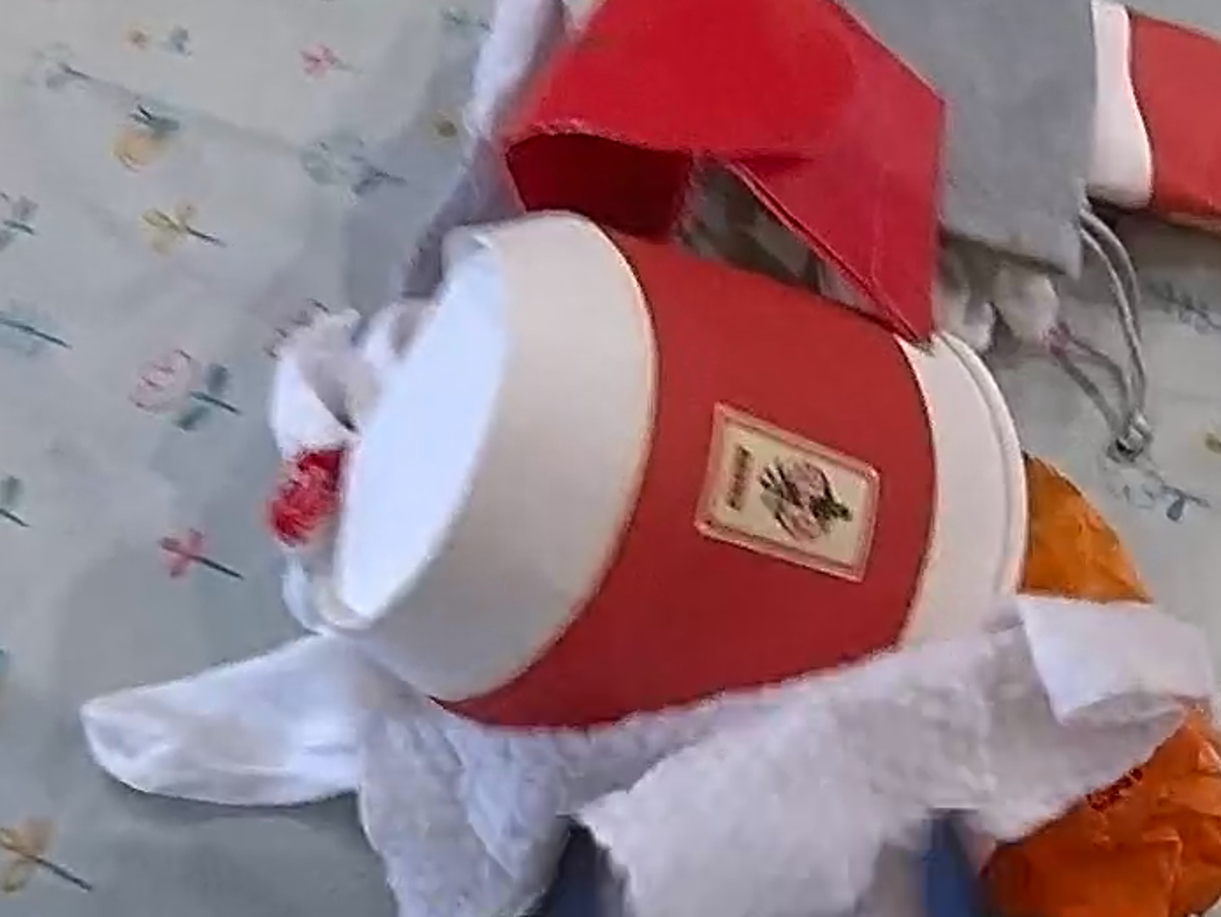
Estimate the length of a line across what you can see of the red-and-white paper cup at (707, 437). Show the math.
Actual size ≈ 5.9 cm
Opposite edges: (618, 718), (759, 277)
Apparent size = sqrt((759 - 618)^2 + (718 - 277)^2) = 463 px
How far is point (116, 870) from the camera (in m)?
0.153
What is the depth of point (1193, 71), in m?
0.251
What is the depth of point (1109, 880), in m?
0.159
